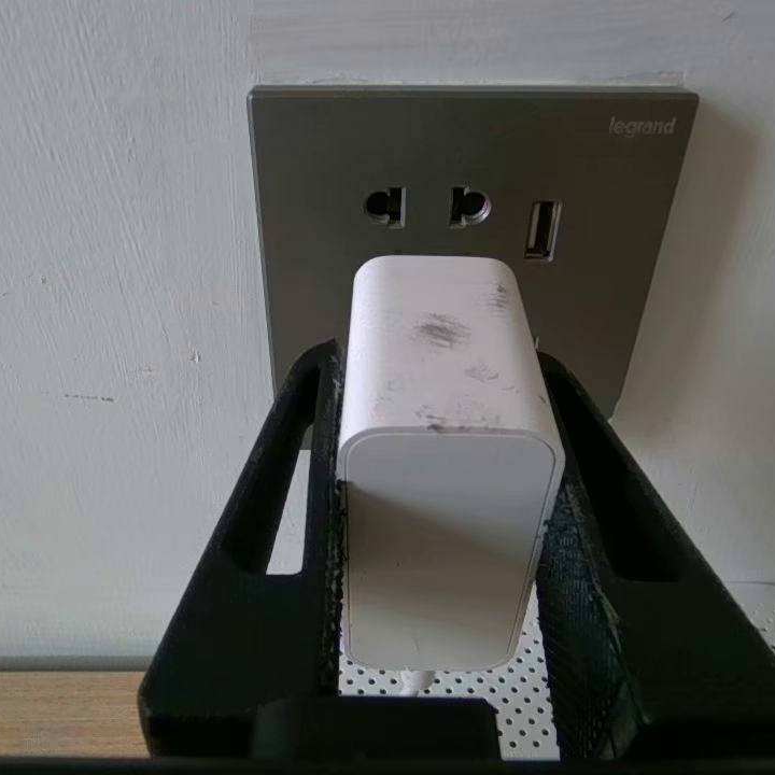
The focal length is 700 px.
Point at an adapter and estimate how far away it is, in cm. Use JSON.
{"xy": [447, 431], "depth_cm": 8.9}
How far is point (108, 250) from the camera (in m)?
0.154
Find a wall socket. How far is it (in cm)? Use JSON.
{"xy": [470, 161], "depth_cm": 13.7}
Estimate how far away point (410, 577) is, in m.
0.104
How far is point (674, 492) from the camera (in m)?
0.194
